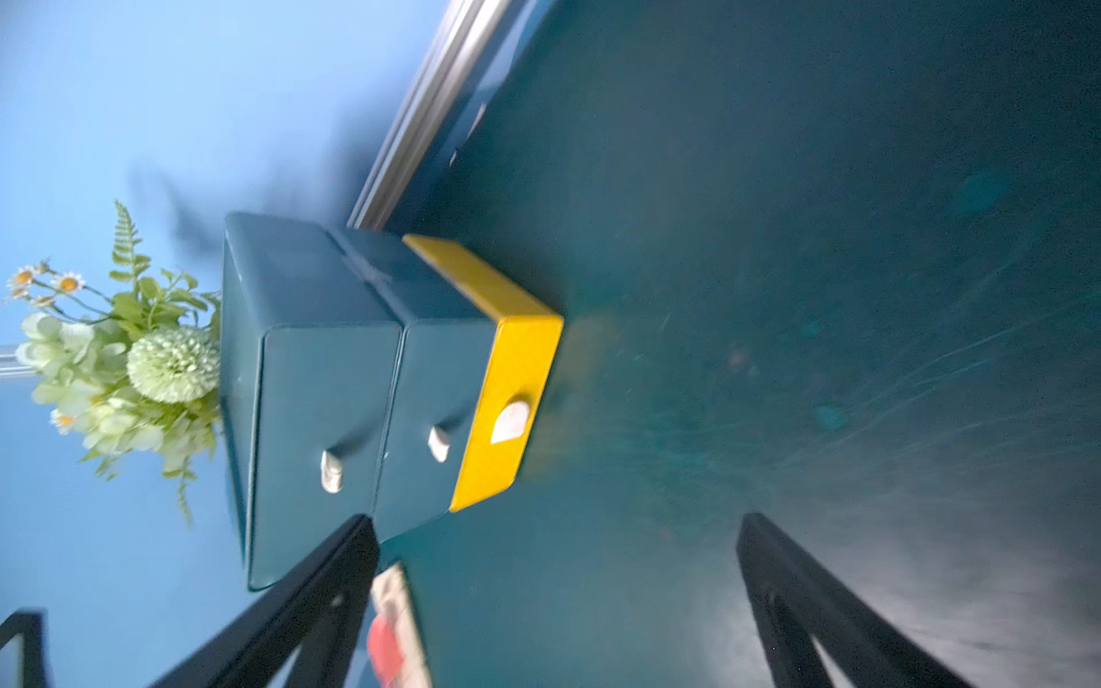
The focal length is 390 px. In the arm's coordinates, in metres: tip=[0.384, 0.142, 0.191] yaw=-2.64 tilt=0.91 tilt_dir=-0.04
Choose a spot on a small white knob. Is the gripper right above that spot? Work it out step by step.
Small white knob: at (510, 426)
Spot straight below the gripper: (800, 420)
Offset right in the picture ≈ -0.215 m
Offset up in the picture ≈ -0.041 m
Picture right, in the arm's axes = (cos(yaw), sin(yaw)) = (cos(-2.64), sin(-2.64)) = (-0.877, -0.481)
Picture up, in the arm's axes = (-sin(yaw), cos(yaw)) = (0.481, -0.877)
Move = offset right · picture right + offset up · picture up = -0.215 · (-0.877, -0.481) + (-0.041) · (0.481, -0.877) = (0.169, 0.139) m
Goal = tip + move = (0.384, 0.142) + (0.169, 0.139) = (0.553, 0.281) m
Length of the move = √(0.169² + 0.139²) = 0.219 m
Lined up (within 0.02 m)? 0.219 ≥ 0.02, so no
